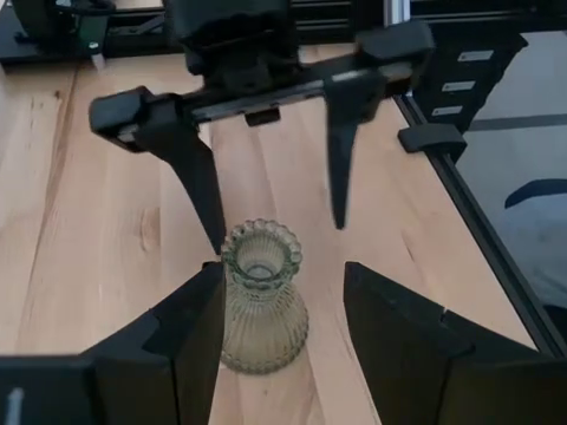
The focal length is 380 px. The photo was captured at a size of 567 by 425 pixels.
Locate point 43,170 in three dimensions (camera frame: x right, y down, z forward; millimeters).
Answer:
(-211, -37, 318)

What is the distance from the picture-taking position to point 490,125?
1763 mm

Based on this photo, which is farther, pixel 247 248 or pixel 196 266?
pixel 196 266

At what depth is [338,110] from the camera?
0.191 m

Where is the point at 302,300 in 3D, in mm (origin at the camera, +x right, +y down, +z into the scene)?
(13, 60, 262)

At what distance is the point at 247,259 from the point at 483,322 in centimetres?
18.1

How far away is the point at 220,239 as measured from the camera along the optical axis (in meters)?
0.211

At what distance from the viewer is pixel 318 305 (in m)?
0.266

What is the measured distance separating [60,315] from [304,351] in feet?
0.537

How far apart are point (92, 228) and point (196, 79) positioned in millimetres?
208

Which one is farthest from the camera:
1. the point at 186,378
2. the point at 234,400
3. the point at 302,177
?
the point at 302,177

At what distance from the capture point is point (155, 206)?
0.305 m

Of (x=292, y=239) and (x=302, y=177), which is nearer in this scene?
(x=292, y=239)

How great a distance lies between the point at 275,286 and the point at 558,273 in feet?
1.867

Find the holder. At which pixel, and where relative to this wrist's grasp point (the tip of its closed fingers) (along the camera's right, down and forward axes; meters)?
(259, 301), offset (-0.014, 0.027, 0.093)

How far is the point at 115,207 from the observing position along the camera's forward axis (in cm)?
30.1

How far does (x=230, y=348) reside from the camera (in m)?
0.228

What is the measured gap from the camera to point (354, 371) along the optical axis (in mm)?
241
